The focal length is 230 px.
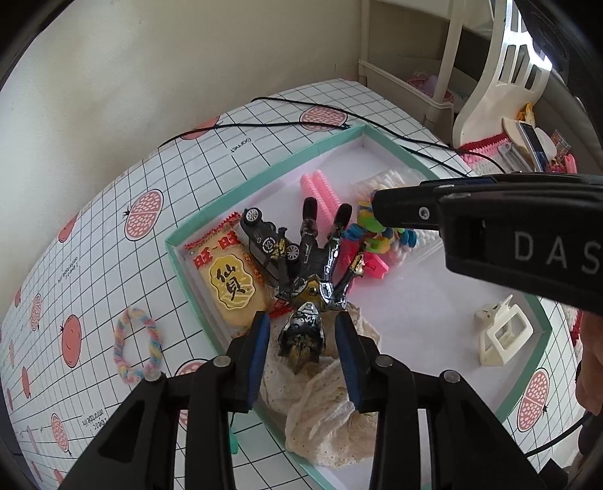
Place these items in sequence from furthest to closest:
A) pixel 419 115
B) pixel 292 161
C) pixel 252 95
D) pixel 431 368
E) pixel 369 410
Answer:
pixel 252 95 > pixel 419 115 > pixel 292 161 > pixel 431 368 > pixel 369 410

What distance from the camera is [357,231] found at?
0.14 meters

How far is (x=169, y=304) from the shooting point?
0.595ft

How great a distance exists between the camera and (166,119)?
30.0cm

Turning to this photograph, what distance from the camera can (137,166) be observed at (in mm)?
262

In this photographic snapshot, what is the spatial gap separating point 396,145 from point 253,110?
212 mm

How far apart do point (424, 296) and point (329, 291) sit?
0.09 m

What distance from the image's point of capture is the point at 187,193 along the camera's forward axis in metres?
0.23

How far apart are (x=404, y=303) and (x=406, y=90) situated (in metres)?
0.37

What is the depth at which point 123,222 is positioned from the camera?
0.23m

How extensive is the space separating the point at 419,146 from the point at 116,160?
0.49m

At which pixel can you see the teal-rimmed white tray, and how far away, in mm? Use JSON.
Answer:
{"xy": [181, 261], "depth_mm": 177}

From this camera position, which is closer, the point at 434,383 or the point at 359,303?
the point at 434,383

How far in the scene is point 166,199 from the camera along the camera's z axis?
230 millimetres

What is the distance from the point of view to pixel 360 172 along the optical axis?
0.21 m

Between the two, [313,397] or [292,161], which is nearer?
[313,397]

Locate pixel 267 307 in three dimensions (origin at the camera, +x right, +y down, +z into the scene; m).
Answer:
(-0.021, 0.031, 0.148)

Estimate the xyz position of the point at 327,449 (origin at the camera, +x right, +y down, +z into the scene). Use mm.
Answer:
(17, 120, 109)

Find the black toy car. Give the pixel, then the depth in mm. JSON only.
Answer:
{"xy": [264, 240], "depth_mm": 160}
